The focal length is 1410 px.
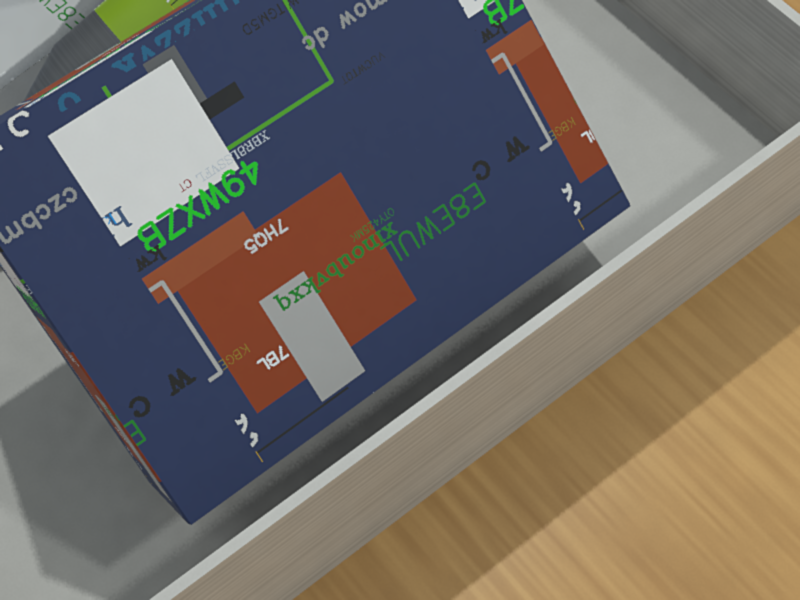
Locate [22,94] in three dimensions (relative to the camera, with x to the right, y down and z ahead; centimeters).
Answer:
(-18.0, -9.8, 67.6)

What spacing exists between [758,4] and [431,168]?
6.55 inches

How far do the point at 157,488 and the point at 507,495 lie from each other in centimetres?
13.7

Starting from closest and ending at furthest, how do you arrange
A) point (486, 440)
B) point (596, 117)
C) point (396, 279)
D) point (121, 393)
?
point (121, 393) → point (396, 279) → point (486, 440) → point (596, 117)

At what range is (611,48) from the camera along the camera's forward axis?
2.182 feet

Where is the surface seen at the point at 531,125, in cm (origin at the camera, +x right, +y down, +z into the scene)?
(5.0, -6.7, 54.1)

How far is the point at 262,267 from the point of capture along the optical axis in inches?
19.99

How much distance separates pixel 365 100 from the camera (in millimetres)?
516

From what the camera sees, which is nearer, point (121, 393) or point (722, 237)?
point (121, 393)

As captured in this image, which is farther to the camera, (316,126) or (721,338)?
(721,338)

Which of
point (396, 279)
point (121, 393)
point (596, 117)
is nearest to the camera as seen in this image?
point (121, 393)

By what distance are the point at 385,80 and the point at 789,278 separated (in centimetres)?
20.3

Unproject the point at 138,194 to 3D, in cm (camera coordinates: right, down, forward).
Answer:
(-9.0, -3.6, 48.9)

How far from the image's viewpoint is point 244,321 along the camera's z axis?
507 millimetres

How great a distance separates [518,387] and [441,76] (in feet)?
0.40

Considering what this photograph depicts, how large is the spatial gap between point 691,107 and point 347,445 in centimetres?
22.4

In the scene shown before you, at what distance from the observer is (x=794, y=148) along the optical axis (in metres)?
0.55

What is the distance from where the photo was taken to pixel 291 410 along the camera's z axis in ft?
1.70

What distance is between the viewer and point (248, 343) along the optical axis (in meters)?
0.51

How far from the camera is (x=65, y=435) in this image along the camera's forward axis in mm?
585

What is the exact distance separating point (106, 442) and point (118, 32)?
171mm

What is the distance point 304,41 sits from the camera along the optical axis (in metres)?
0.51

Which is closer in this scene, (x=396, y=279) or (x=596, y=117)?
(x=396, y=279)
